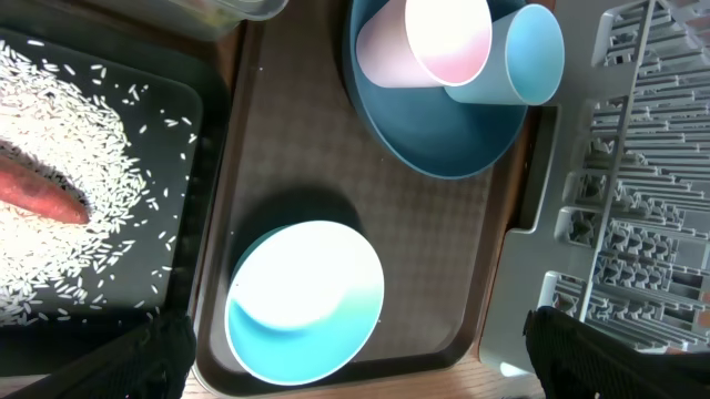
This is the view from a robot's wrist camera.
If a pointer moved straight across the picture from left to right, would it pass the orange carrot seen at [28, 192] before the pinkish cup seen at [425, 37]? Yes
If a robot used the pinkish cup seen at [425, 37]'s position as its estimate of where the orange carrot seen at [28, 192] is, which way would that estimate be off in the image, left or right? Right
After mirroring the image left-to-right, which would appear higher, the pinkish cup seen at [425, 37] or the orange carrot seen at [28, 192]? The pinkish cup
